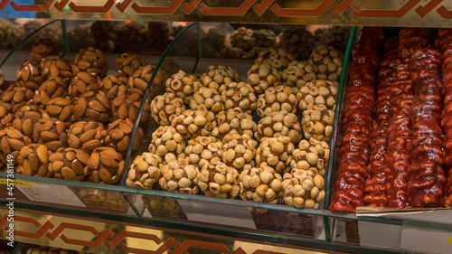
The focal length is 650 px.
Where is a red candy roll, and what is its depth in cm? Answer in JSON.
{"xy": [358, 123], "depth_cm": 77.4}
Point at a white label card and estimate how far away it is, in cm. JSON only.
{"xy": [218, 213], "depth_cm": 72.6}
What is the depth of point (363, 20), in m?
0.686
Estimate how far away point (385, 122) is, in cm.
77.5
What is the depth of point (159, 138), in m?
0.807
